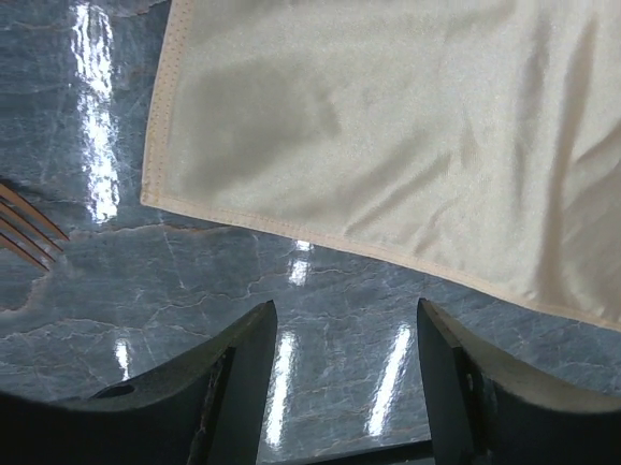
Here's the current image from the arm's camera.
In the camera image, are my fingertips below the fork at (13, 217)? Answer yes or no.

Yes.

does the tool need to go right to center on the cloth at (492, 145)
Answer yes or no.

yes

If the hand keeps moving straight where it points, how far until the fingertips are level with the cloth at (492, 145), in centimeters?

About 11.1 centimeters, forward only.

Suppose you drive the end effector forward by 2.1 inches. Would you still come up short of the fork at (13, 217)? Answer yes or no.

no

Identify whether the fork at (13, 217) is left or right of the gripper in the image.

Easy: left.

